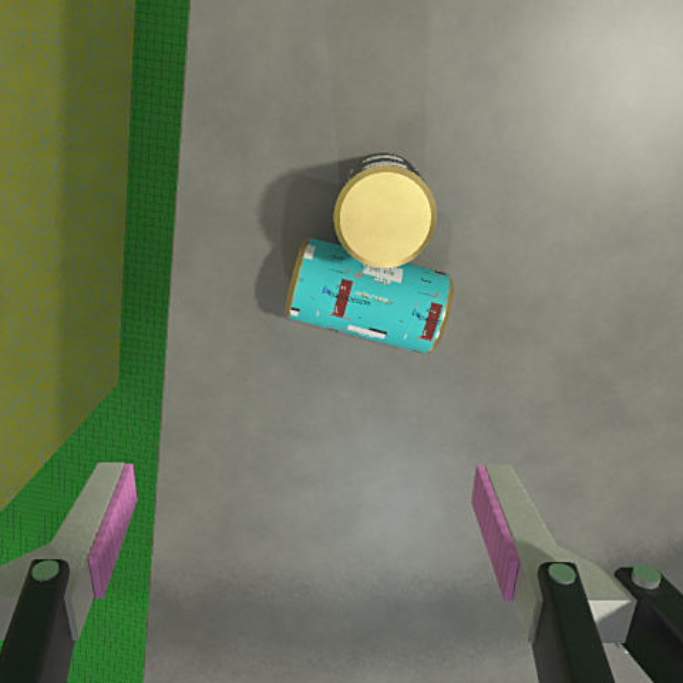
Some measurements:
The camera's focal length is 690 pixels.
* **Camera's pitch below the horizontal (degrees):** 71°
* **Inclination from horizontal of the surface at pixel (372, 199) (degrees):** 0°
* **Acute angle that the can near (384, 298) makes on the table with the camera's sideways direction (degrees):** 15°
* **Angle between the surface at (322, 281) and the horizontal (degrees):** 19°
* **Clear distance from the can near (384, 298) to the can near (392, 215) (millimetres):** 9 millimeters
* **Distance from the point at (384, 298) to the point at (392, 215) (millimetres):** 91 millimeters
